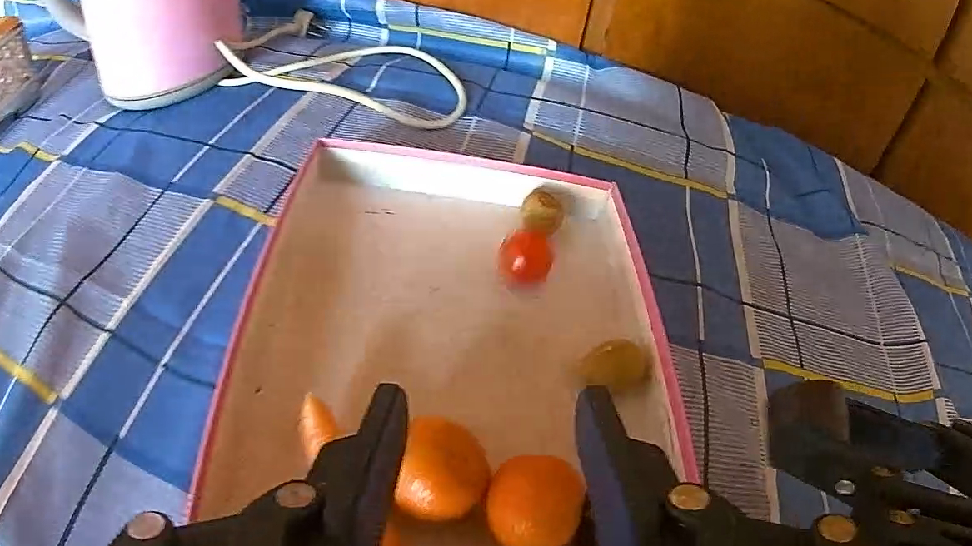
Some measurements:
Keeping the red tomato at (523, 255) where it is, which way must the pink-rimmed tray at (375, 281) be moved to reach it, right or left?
Right.
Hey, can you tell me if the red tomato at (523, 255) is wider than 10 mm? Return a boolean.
True
